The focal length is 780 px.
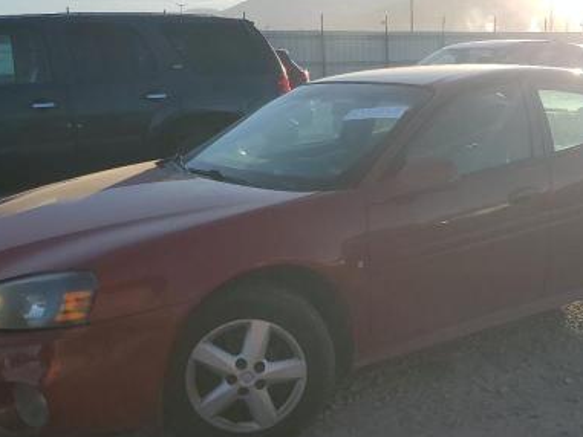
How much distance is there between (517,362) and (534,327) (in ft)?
1.63

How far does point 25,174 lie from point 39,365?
14.5 feet

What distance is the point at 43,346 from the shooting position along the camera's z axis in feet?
8.98

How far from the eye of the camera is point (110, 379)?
282 centimetres

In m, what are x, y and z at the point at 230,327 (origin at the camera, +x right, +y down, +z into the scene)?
(-0.23, 0.42, 2.98)

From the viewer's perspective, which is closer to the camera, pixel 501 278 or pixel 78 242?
pixel 78 242

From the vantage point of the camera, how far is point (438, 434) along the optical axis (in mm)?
3165

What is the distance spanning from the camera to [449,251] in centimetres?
342

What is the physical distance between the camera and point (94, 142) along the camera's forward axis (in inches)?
277

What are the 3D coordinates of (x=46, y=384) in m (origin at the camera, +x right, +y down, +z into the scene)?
(-0.84, 0.57, 2.74)

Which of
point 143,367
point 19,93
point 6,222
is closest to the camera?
point 143,367

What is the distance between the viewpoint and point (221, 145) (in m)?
4.25

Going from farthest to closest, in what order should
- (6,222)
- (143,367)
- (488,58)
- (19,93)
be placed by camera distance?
1. (488,58)
2. (19,93)
3. (6,222)
4. (143,367)

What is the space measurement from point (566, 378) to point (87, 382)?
220 cm

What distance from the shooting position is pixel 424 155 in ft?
11.5

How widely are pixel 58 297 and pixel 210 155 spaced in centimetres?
155

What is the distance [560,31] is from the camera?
35.7 metres

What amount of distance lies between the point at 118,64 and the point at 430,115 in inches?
170

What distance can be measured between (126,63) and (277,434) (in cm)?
492

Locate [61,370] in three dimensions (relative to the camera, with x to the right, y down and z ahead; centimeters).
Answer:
(-79, 53, 275)

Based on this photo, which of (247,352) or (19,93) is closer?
(247,352)

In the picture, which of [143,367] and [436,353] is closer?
[143,367]

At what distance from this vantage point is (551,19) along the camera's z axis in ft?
126
